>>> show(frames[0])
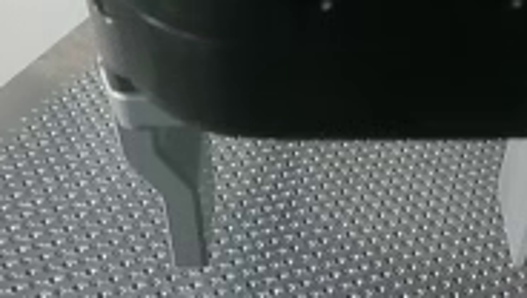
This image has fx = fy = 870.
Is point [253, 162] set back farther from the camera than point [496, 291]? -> Yep.
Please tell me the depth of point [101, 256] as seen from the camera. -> 697 millimeters.
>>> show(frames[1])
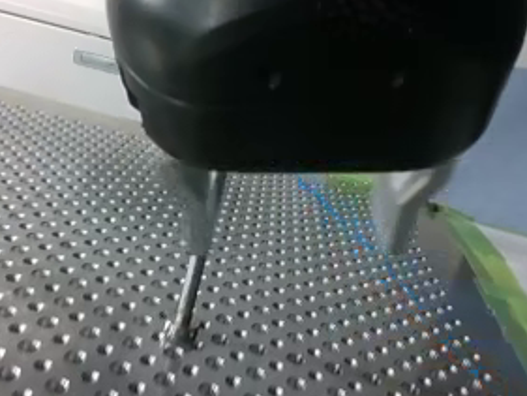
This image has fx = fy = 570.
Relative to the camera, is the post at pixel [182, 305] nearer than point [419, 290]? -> Yep.
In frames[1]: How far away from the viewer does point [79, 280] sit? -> 304 millimeters.
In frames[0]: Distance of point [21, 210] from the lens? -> 733 millimeters.
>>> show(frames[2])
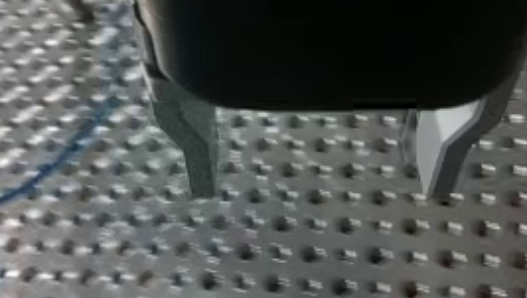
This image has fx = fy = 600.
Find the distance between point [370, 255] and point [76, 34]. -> 223 millimeters.
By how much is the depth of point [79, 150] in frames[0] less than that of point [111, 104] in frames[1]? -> 286 millimeters.
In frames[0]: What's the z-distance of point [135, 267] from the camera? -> 692 millimeters.
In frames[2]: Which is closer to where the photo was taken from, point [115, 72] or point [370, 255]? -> Point [370, 255].
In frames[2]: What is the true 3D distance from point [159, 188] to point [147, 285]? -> 49 millimeters.
